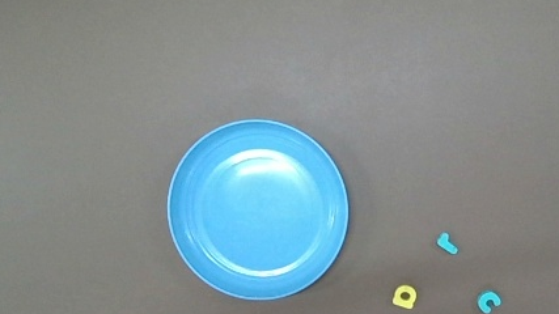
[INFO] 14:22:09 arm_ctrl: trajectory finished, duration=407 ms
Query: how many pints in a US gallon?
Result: There are 8 US pints in a US gallon.
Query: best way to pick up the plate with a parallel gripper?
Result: Pinch it by the rim with one finger inside and one outside, then lift it slowly and keep it level.
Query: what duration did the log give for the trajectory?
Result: 407 ms
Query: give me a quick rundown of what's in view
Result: A round blue plate sits on a plain grey-brown surface. Off to its lower right are three small letter-shaped pieces, two teal and one yellow. Nothing appears to be on the plate.
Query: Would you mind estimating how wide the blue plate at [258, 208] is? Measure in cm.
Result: 19.8 cm
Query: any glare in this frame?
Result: Yes, a bright reflection inside the plate.
